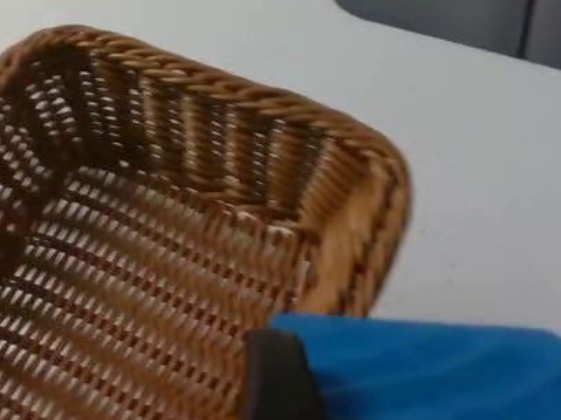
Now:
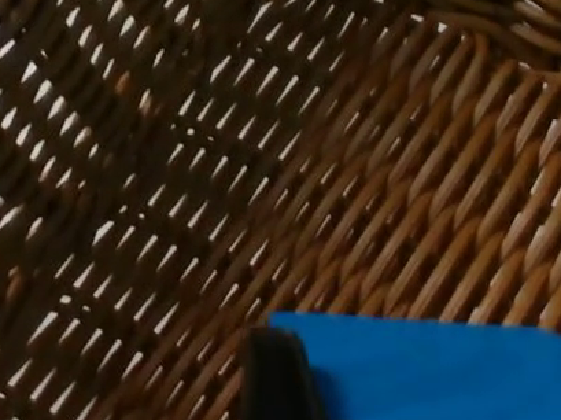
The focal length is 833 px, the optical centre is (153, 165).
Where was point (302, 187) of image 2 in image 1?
[98, 262]
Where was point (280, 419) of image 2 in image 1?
on the gripper
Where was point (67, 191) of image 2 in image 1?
out of view
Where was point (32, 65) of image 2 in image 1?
out of view
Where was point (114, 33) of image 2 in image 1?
out of view
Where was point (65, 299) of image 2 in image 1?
out of view
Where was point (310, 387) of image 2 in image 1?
on the gripper
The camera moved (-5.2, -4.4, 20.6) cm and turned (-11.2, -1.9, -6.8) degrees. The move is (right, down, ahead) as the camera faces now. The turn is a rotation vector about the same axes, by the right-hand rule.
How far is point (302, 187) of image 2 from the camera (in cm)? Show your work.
Same point in image 1: (98, 262)
Lens distortion: small
Without the rotation = (98, 262) rotated by (11.2, 1.9, 6.8) degrees = (124, 93)
Disparity in x = 124 - 302 = -178 px
Pixels from centre = 124 - 153 = -29 px
Depth = (focal length * move right - pixels from centre * move ahead) / disparity = (833 * (-5.2) - (-29) * 20.6) / (-178) = (-4331.6 - (-597.4)) / (-178) = -3734.2 / (-178) = 21.0 cm
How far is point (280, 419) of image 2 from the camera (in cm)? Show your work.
Same point in image 1: it moves with the camera, so can't triangulate
Depth ~ 9.0 cm
